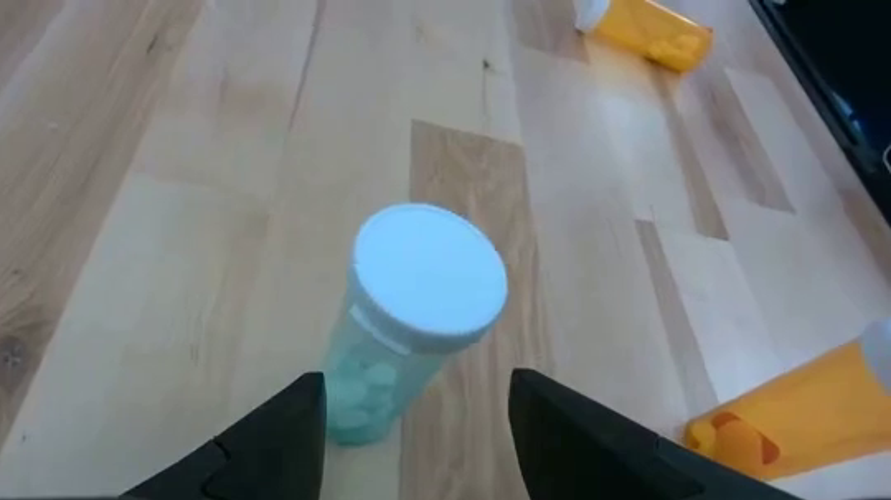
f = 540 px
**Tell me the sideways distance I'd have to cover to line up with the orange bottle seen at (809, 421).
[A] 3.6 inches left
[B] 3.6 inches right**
B

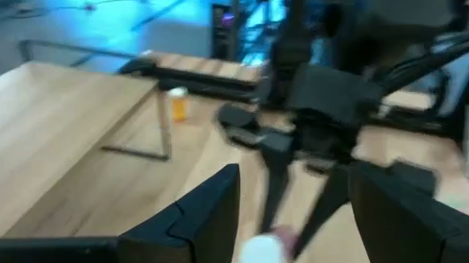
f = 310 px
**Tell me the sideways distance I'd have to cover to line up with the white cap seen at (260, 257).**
0.5 inches left

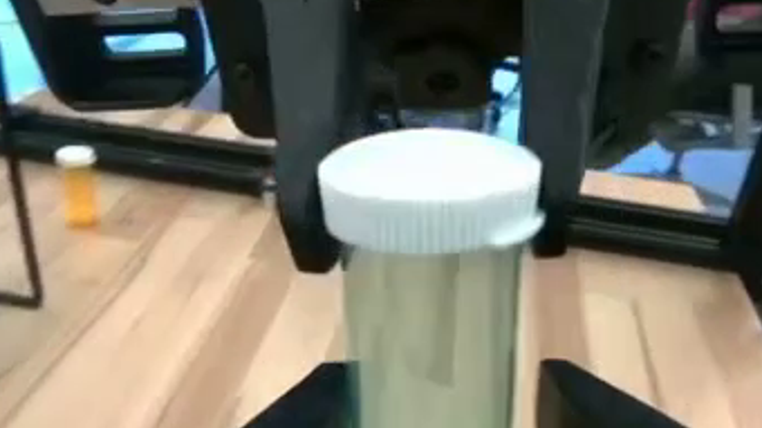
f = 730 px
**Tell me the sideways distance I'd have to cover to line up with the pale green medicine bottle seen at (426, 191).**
0.2 inches left

